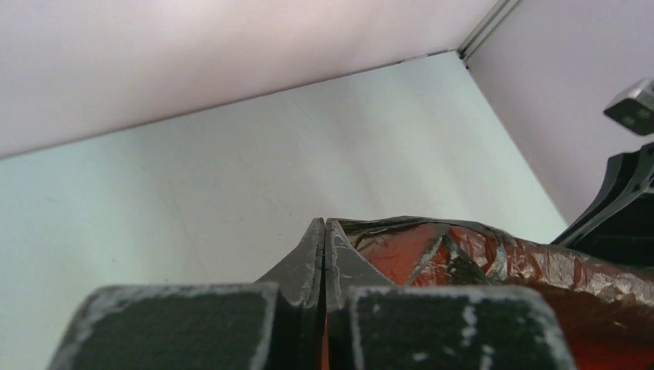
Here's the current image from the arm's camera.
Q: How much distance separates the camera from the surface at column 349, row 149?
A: 60.5 cm.
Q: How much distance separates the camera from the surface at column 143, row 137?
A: 51.3 cm.
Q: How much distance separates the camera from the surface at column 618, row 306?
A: 16.9 cm.
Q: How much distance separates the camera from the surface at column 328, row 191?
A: 56.4 cm.
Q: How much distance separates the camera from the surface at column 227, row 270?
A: 47.8 cm.
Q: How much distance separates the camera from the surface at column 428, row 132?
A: 66.9 cm.
